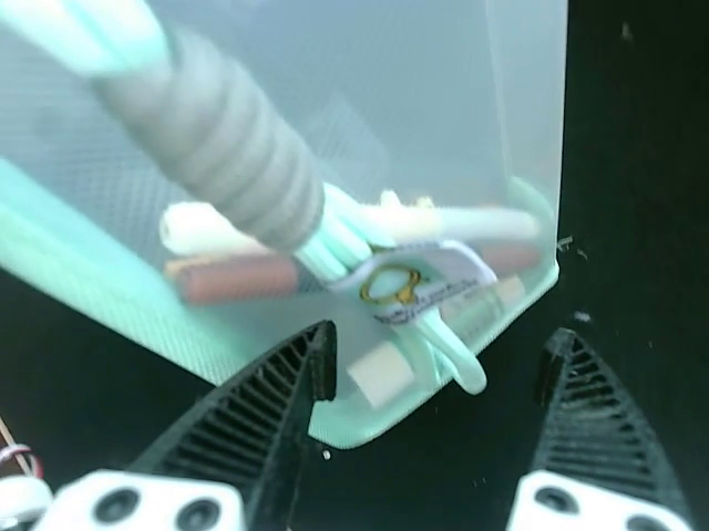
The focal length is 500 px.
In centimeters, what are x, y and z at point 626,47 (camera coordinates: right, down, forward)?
(15.1, -11.7, 27.7)

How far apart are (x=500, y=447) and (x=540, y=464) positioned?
0.158m

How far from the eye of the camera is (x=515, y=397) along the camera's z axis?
231mm

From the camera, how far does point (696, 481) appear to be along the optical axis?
0.193m

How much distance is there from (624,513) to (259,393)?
6.8 centimetres

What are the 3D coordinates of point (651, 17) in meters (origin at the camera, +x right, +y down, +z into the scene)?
(0.167, -0.134, 0.278)

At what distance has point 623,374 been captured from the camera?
0.217 m

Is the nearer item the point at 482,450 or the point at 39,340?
the point at 482,450

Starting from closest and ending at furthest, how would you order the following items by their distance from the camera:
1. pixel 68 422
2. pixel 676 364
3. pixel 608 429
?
pixel 608 429
pixel 676 364
pixel 68 422

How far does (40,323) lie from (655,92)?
0.431m

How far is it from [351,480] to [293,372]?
0.158 m

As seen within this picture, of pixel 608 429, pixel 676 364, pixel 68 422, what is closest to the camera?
pixel 608 429

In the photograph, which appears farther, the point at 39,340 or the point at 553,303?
the point at 39,340

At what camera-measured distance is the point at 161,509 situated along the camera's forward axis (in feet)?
0.237

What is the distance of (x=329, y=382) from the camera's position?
0.418 feet

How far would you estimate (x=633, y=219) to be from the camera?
0.787ft

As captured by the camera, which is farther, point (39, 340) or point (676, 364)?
point (39, 340)

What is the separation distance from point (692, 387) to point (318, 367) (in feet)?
0.560

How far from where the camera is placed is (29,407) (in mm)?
351

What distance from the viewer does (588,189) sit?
0.833 ft

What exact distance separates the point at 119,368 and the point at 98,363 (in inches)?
0.81

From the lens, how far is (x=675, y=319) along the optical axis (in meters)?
0.217

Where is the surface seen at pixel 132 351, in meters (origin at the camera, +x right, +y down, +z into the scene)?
(-0.145, 0.062, 0.336)
